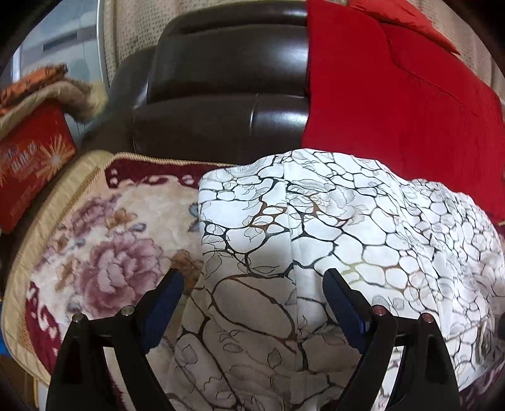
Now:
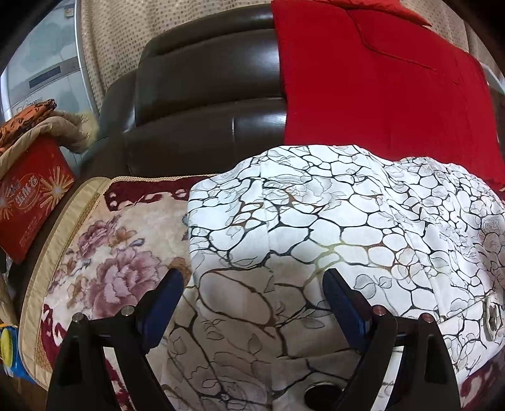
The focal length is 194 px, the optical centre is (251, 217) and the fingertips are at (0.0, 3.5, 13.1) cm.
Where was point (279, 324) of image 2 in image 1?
[301, 339]
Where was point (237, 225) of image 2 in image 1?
[257, 227]
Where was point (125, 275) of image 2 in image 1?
[122, 262]
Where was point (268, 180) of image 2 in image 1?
[292, 184]
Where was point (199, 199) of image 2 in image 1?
[212, 190]
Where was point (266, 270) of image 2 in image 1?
[289, 282]
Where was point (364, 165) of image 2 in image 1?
[384, 182]
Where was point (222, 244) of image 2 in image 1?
[239, 245]
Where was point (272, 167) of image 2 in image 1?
[296, 170]
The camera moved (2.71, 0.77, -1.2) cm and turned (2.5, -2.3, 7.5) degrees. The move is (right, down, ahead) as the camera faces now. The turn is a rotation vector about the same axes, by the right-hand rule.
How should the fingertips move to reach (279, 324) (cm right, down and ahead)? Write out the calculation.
In image 1: (301, 339)
Lens distortion: too large to triangulate
Depth ≈ 10.7 cm
Right of the camera ≈ 1.8 cm
Down from the camera ≈ 6.7 cm
Offset = (right, down, depth) − fingertips = (1.8, 6.7, 10.7) − (0.0, 3.5, 13.1) = (1.8, 3.2, -2.4) cm
Between the fingers? no
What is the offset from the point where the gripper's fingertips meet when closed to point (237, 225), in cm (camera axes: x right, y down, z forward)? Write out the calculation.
In image 1: (257, 227)
Lens distortion: small
With the camera's turn undone = (257, 227) rotated by (-2.5, 2.3, -7.5) degrees = (267, 234)
Shift in x = 267 − 237 = 30 px
Pixels from centre = 267 − 251 = 16 px
Depth = (focal length × move right − pixels from centre × move ahead) ÷ shift = (194 × 2.71 − 16 × (-1.2)) ÷ 30 = (525.74 − (-19.2)) ÷ 30 = 544.94 ÷ 30 = 18.2 cm
Right of the camera = (x − centre x) × depth ÷ focal length = (237 − 251) × 18.2 ÷ 194 = -1.3 cm
Down from the camera = (y − centre y) × depth ÷ focal length = (225 − 217) × 18.2 ÷ 194 = 0.8 cm
Offset = (right, down, depth) − fingertips = (-1.3, 0.8, 18.2) − (0.0, 3.5, 13.1) = (-1.3, -2.7, 5.1) cm
Between the fingers? no
